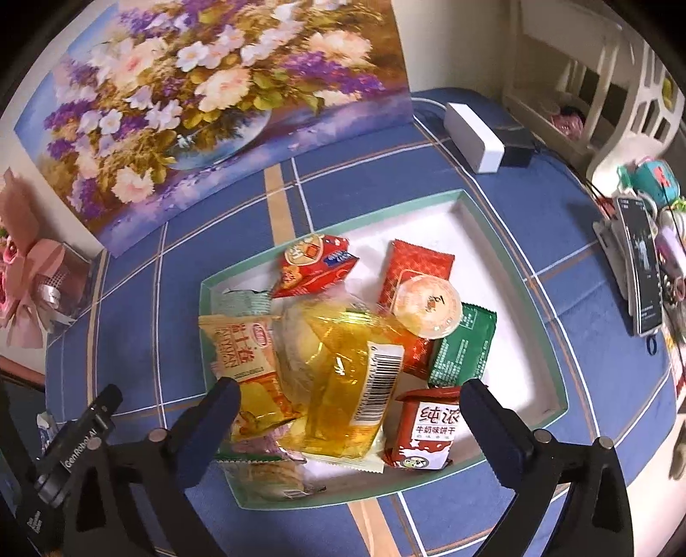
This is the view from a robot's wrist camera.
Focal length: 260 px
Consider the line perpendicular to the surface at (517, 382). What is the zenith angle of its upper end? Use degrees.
0°
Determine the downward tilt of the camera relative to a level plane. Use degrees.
62°
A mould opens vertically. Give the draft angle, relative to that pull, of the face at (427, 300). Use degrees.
85°
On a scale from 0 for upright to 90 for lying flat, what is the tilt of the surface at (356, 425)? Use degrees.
47°
